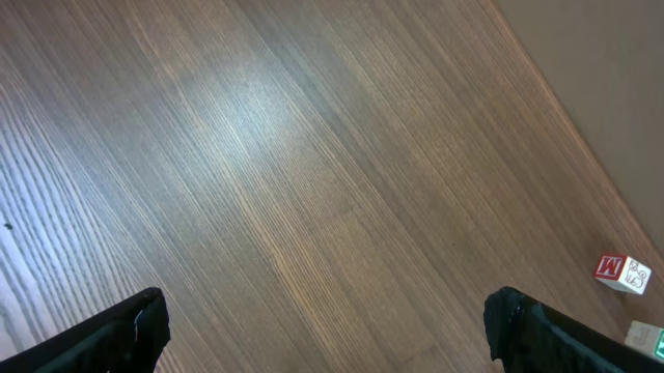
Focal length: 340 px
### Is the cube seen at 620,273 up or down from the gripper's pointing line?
Down

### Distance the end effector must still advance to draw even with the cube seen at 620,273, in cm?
20 centimetres

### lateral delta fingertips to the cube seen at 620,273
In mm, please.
Right by 300 millimetres

